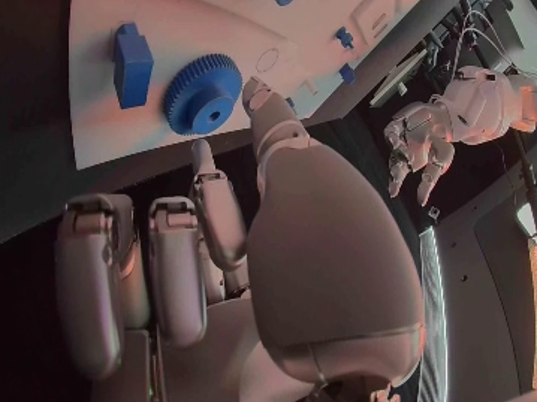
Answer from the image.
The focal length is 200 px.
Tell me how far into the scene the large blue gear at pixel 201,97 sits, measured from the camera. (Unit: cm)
Around 12.4 centimeters.
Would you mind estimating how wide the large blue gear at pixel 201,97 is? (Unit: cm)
Roughly 5.6 centimeters.
